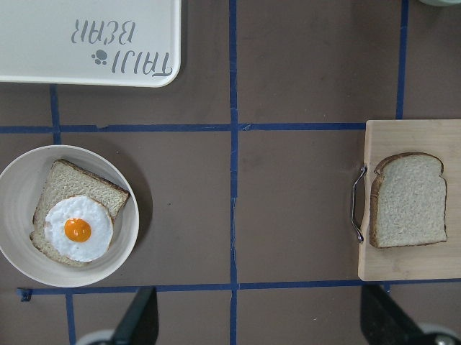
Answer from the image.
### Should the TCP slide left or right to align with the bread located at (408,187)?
right

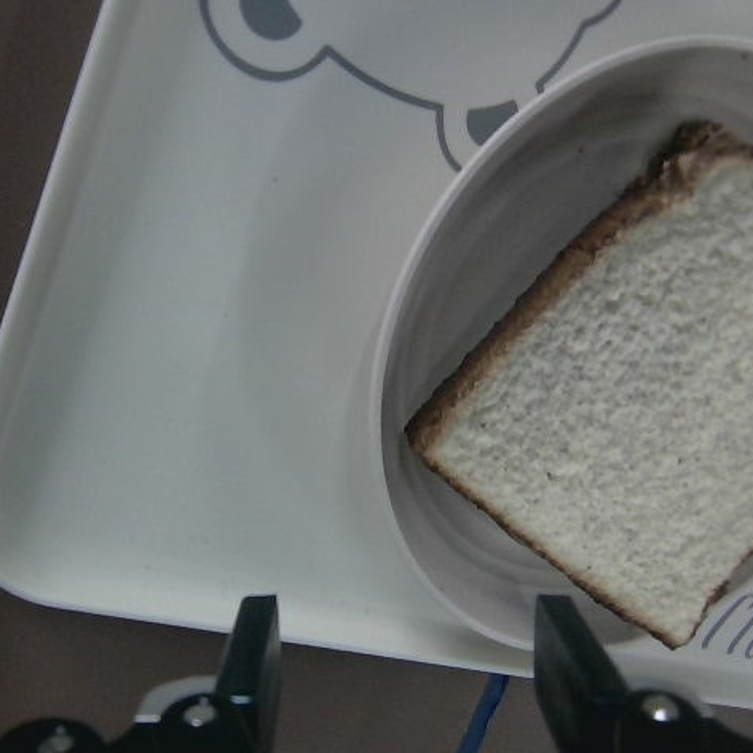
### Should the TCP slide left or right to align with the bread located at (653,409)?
right

